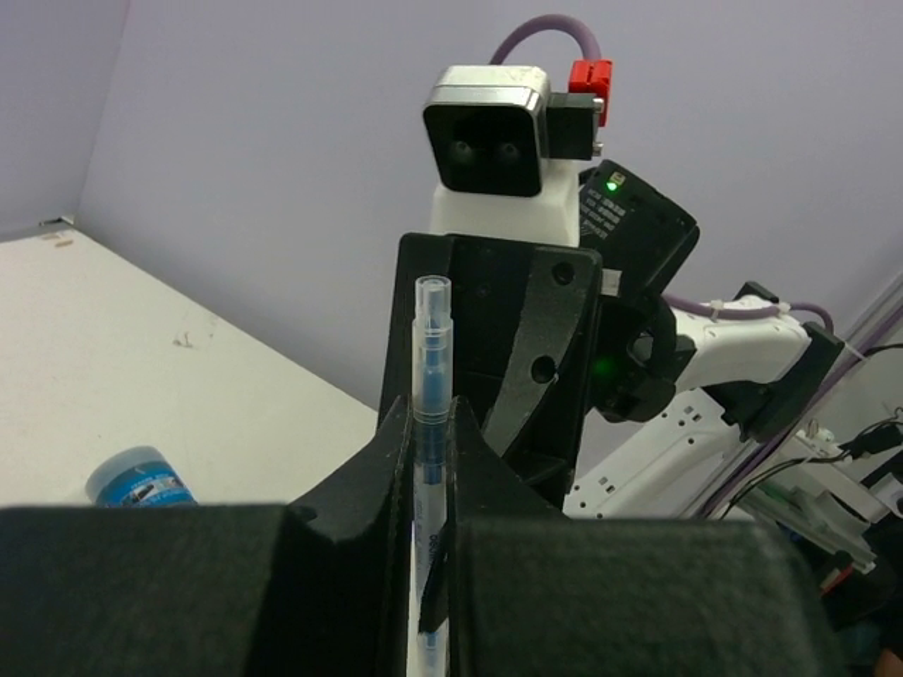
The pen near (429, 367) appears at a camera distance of 127 mm.
